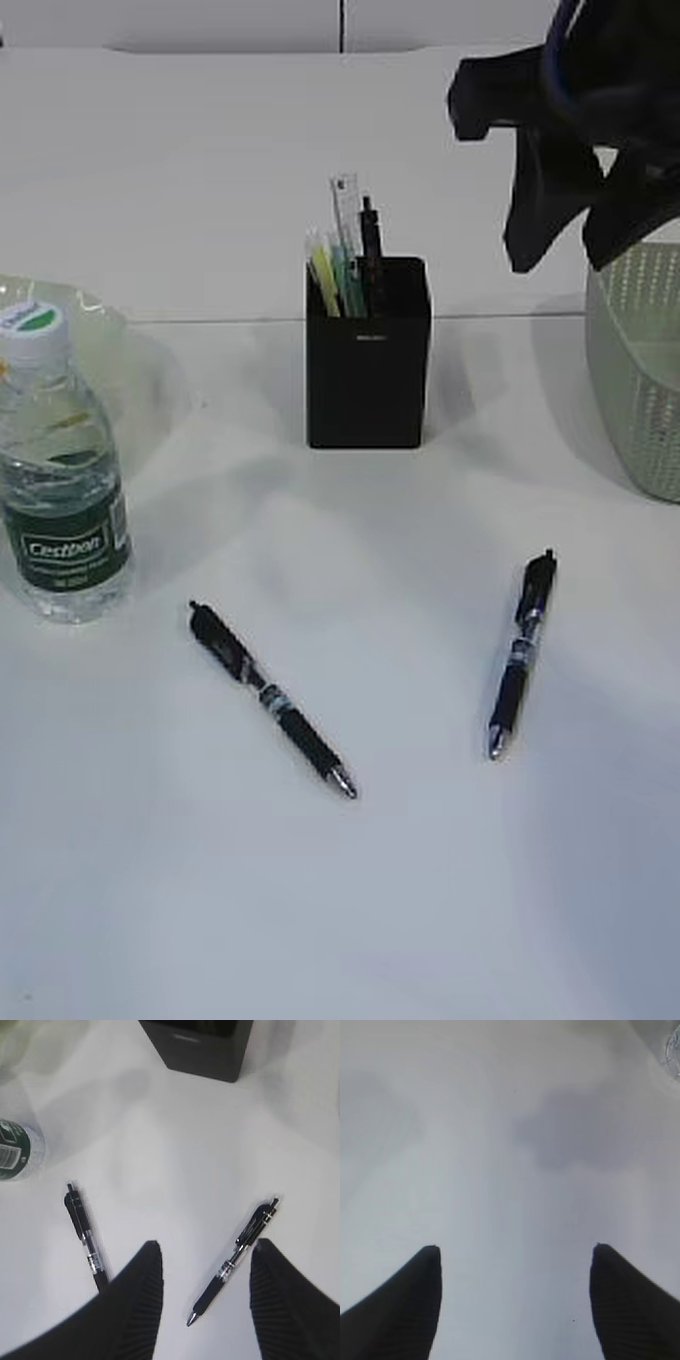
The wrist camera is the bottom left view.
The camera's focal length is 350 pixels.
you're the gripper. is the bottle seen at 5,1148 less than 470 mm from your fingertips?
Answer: yes
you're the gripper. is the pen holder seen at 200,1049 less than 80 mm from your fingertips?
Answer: no
